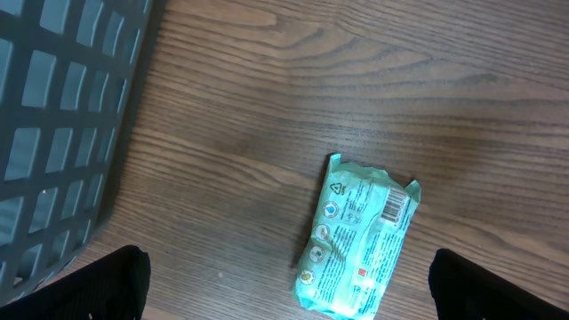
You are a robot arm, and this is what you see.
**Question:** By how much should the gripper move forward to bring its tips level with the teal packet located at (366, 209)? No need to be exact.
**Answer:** ~11 centimeters

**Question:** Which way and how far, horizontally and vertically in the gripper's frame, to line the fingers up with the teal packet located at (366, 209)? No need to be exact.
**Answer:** right 6 centimeters and down 6 centimeters

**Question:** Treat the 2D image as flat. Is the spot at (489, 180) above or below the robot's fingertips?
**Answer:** above

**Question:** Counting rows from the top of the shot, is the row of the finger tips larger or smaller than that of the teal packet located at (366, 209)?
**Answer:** larger

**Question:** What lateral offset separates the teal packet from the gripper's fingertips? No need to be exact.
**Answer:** right 6 centimeters

